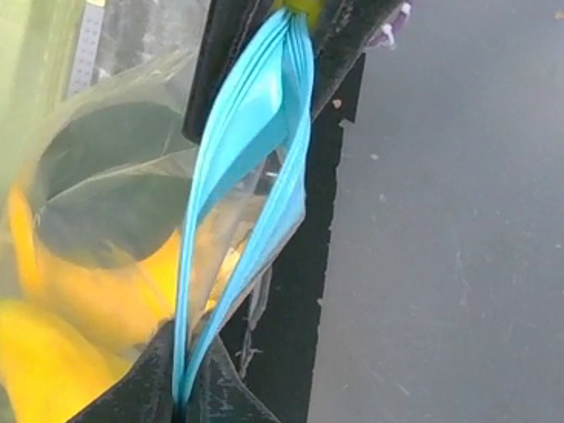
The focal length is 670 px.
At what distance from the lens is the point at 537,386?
560 mm

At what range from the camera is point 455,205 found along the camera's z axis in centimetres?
56.8

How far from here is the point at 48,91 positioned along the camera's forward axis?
42.9 centimetres

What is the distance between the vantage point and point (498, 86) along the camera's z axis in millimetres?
628

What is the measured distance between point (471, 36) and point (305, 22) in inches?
22.19

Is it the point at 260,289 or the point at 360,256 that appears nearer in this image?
the point at 260,289

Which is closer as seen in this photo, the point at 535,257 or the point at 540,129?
the point at 535,257

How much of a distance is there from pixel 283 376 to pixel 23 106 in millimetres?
249

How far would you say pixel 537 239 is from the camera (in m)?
0.603

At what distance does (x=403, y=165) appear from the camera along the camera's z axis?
553mm

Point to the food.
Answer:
[63, 348]

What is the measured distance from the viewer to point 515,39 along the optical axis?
656 millimetres

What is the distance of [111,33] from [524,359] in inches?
16.39

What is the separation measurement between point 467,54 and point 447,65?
0.028 m

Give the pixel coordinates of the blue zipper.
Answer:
[243,156]

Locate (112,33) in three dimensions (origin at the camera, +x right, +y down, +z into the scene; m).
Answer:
(-0.119, -0.125, 0.466)

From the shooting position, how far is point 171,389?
10.0 centimetres

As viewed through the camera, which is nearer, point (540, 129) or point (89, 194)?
point (89, 194)

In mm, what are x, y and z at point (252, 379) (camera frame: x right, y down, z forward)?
(-20, 113, 441)
